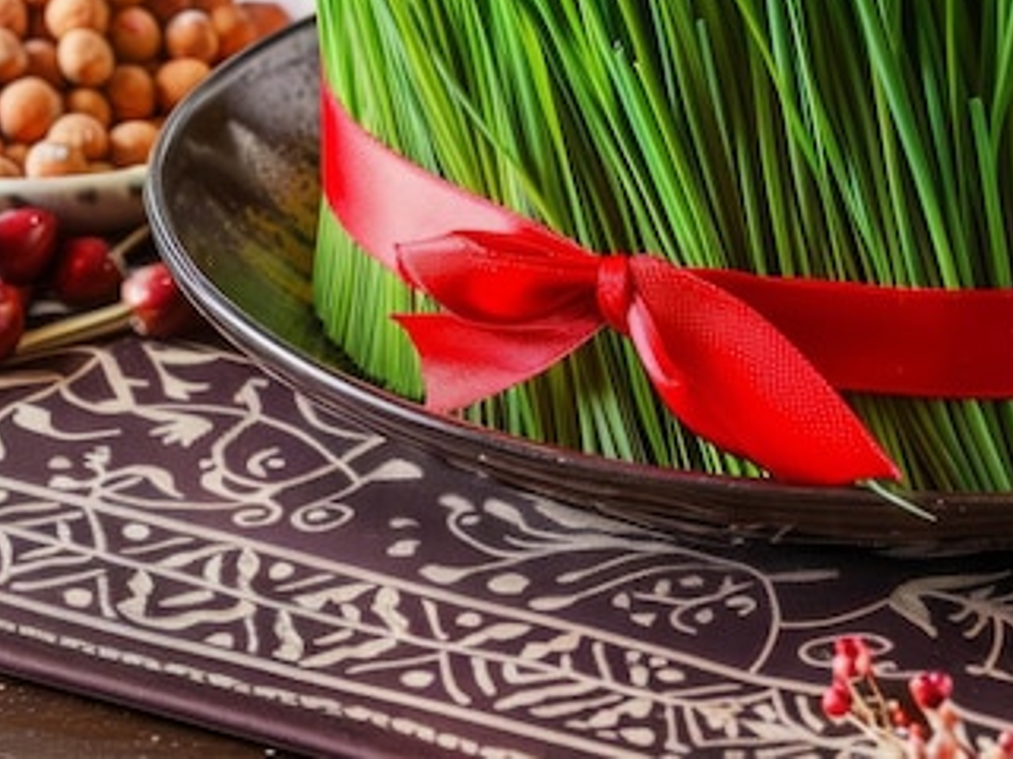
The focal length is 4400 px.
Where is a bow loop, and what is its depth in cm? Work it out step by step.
Position in the image: (660, 320)
Edge pixels: (394, 251), (894, 466)
Size in the image = √((894 − 394)² + (466 − 251)²) = 544 px
Actual size ≈ 7.7 cm
Distance = focal length × actual size ÷ size in the image = 4400 × 7.7 ÷ 544 = 62.3 cm
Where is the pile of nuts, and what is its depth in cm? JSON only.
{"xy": [39, 52], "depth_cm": 77.7}
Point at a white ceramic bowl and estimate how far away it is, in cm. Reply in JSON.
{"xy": [68, 191], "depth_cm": 74.5}
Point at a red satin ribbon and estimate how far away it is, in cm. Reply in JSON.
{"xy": [884, 333], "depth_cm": 62.4}
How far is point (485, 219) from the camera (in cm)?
64.7
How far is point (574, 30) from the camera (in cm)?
62.2
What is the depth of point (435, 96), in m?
0.648
